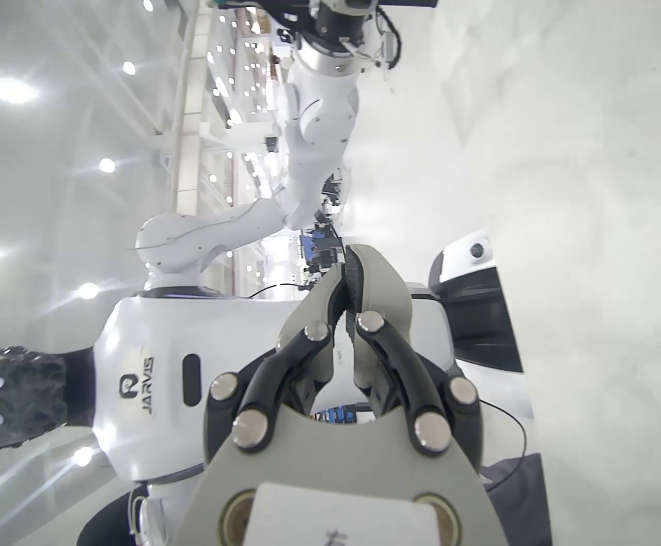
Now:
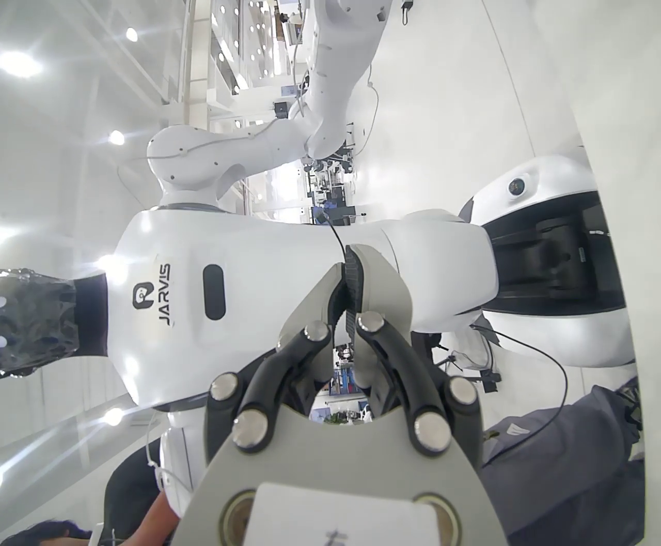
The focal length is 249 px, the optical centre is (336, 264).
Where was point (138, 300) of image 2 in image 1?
[124, 390]
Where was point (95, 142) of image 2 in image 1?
[84, 170]
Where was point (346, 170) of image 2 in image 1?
[333, 203]
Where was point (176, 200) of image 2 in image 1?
[161, 284]
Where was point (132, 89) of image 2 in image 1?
[126, 120]
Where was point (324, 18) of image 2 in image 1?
[292, 147]
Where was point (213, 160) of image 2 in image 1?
[197, 244]
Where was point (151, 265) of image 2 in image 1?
[136, 358]
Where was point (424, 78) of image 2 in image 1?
[403, 128]
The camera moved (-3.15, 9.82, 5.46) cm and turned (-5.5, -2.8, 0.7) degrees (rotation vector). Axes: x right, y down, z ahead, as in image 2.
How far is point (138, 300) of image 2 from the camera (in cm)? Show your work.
In image 1: (124, 390)
Lens distortion: too large to triangulate
Depth by eye ≈ 28.9 cm
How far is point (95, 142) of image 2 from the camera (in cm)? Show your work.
In image 1: (84, 170)
Lens distortion: too large to triangulate
Depth by eye ≈ 285.9 cm
